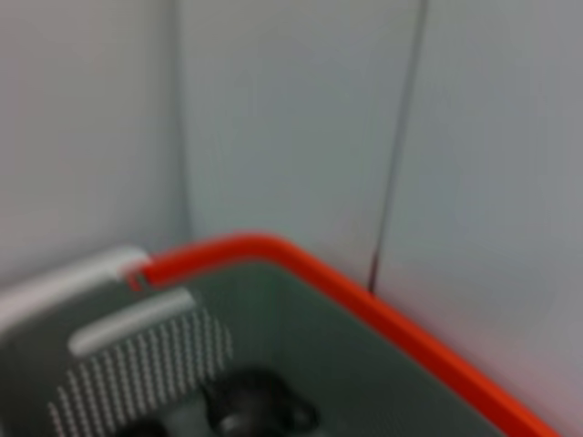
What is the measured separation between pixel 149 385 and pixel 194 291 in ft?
0.321

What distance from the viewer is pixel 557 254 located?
0.315 meters

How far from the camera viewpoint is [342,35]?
1.353 ft

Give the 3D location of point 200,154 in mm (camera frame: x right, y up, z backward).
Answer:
(-121, 83, -695)

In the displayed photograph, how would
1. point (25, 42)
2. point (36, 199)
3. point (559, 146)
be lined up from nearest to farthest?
point (559, 146) → point (25, 42) → point (36, 199)

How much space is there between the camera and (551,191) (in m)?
0.307

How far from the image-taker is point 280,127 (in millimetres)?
535

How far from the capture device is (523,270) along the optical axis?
336 mm

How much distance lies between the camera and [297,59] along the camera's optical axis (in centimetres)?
47.0

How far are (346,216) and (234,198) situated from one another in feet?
0.691

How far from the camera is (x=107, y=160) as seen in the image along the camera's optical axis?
702mm

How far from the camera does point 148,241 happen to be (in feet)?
2.639

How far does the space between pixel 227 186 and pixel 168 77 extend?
6.43 inches

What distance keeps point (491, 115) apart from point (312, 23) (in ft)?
0.590

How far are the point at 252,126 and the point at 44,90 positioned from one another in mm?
238

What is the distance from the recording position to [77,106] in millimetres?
644

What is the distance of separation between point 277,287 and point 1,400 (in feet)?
0.769

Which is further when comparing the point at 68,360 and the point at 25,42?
the point at 25,42

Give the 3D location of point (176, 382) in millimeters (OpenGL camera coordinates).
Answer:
(-114, -154, -524)

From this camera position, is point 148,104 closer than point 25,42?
No

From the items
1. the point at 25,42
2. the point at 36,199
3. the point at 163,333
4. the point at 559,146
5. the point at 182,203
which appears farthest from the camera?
the point at 182,203

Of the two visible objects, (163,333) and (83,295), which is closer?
(83,295)

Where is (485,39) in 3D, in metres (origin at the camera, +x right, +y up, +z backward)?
(0.107, 0.102, -0.315)
